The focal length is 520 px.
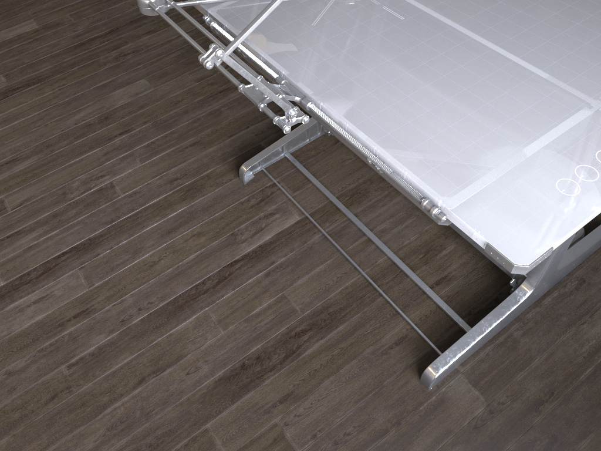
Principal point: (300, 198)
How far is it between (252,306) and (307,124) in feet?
2.59

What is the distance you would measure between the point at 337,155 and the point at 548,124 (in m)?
1.13

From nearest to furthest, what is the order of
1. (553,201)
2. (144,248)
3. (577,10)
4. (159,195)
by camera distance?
(553,201) → (577,10) → (144,248) → (159,195)

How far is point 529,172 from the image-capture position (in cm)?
99

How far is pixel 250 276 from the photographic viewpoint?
1.81m

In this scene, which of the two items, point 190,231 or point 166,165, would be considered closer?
point 190,231

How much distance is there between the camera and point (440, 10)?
137 cm

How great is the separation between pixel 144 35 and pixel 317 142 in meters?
1.30

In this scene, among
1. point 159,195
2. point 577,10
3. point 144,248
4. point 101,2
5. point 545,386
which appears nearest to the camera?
point 577,10

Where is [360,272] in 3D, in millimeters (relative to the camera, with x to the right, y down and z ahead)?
(203, 251, 1771)

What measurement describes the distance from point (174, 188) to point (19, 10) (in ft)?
6.24

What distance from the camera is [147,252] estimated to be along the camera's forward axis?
6.26 ft

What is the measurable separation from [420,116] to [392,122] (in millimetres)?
63

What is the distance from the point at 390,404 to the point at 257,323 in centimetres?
48

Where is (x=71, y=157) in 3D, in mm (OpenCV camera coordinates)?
(-997, -180, 2268)

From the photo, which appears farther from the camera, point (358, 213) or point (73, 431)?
point (358, 213)

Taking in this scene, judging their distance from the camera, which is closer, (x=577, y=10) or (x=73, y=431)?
(x=577, y=10)

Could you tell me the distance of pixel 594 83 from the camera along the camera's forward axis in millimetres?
1143

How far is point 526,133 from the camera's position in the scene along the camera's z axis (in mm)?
1055

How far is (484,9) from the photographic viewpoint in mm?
1362

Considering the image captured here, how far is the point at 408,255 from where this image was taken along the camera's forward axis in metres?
1.81

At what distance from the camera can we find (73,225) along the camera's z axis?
6.63 ft

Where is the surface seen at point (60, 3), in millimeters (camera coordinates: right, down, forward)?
(-1447, -1173, 3137)
